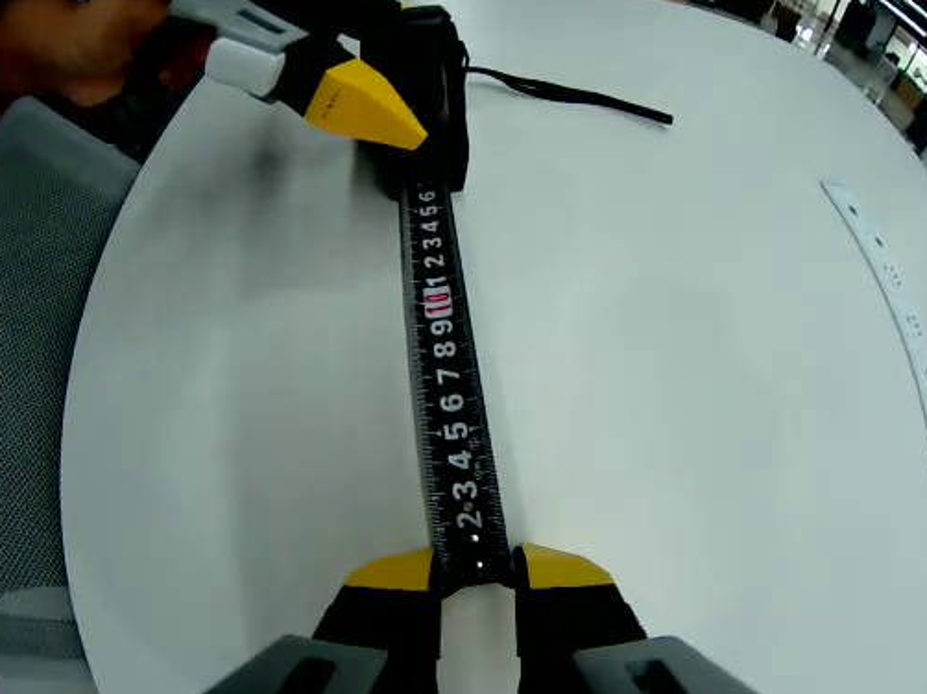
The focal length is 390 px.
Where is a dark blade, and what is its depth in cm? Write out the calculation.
Position in the image: (447, 390)
Endpoints: (414, 386), (478, 379)
Size in pixels = sqrt((478 - 414)^2 + (386 - 379)^2) = 64 px
Physical size ≈ 2.1 cm
Depth = focal length * physical size / size in pixels = 390 * 2.1 / 64 = 12.8 cm
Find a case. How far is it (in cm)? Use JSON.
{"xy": [425, 83], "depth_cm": 13.0}
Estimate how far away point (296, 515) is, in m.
0.129
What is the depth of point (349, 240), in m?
0.173
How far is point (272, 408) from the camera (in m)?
0.144
